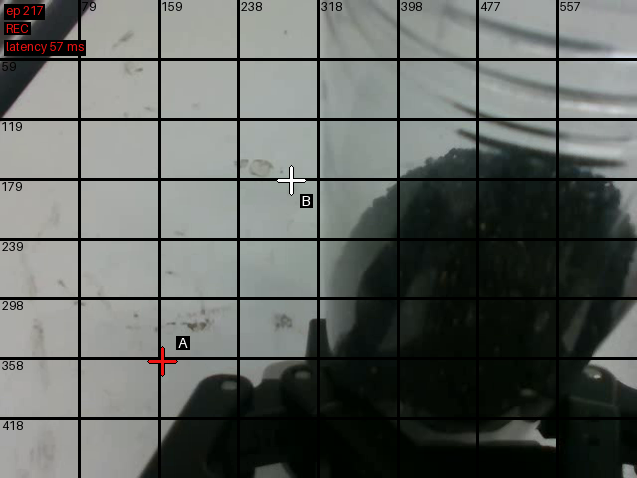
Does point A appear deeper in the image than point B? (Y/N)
N
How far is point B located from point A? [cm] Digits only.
11.1
